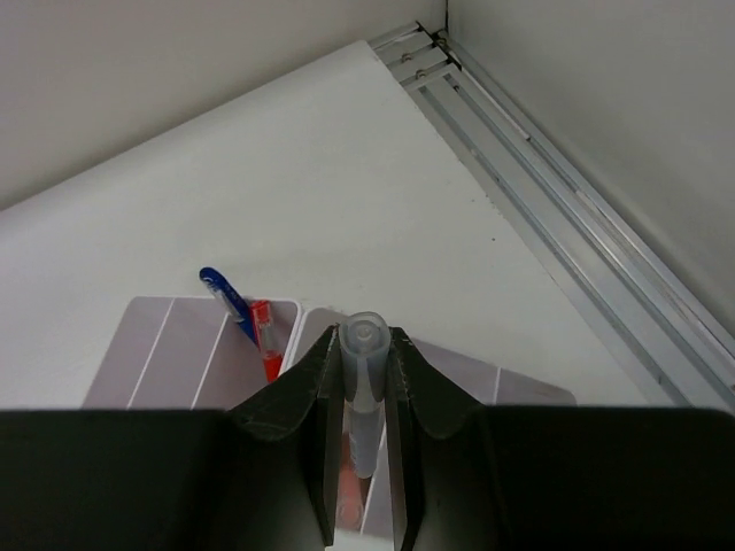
Q1. Depth check: which is nearer the camera, the spot at 54,90 or the spot at 378,21?
A1. the spot at 54,90

Q2. In three-dimensional space, how far apart are the spot at 54,90 and the spot at 325,219, in mm?
A2. 253 millimeters

Q3. Tell me which of the spot at 69,129 and the spot at 343,501 sits nearer to the lens.
A3. the spot at 343,501

